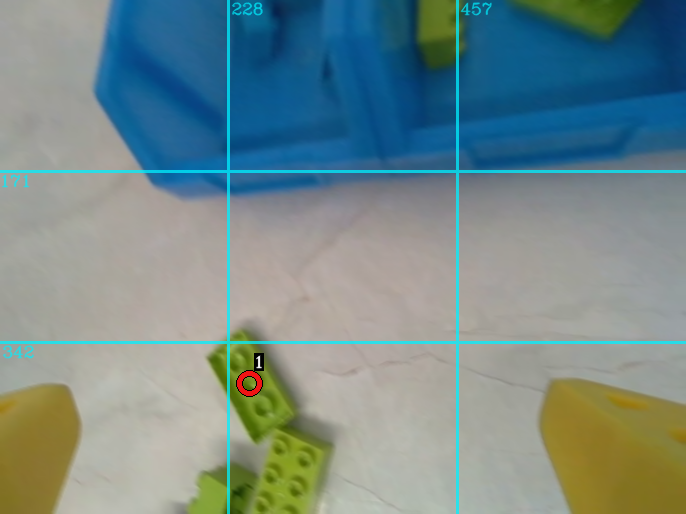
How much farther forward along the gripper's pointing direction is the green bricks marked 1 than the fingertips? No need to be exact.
around 15 cm

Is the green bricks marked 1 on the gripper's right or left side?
left

